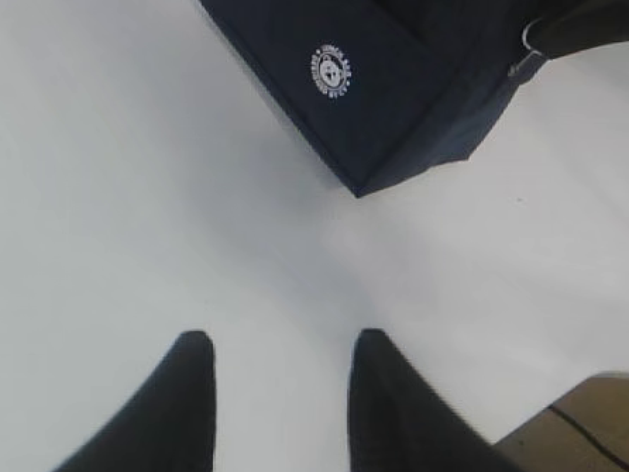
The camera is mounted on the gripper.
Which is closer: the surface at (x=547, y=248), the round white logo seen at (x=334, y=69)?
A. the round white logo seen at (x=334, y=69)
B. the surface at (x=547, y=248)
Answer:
A.
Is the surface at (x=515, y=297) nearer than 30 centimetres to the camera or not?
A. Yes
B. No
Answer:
B.
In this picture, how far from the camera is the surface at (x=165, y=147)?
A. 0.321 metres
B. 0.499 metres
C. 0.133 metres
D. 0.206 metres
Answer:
B.
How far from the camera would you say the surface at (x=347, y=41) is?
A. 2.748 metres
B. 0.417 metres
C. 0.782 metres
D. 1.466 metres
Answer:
B.
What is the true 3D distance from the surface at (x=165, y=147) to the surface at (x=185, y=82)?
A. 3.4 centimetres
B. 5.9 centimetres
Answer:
B.
